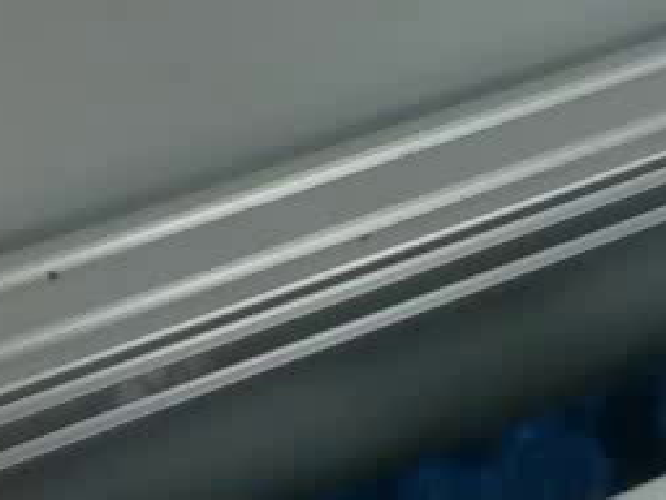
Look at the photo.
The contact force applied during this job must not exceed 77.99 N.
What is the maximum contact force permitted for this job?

77.99 N

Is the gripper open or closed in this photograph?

No gripper is visible in the photograph, so its state cannot be determined.

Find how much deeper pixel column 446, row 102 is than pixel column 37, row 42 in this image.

11.0 centimetres

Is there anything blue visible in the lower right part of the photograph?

Yes, a blurred blue area.

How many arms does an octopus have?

An octopus has eight arms.

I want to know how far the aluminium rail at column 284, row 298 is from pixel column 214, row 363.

3.5 centimetres

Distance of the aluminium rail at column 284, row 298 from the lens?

55.0 centimetres

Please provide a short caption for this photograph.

Close-up of diagonal, metallic-looking parallel strips

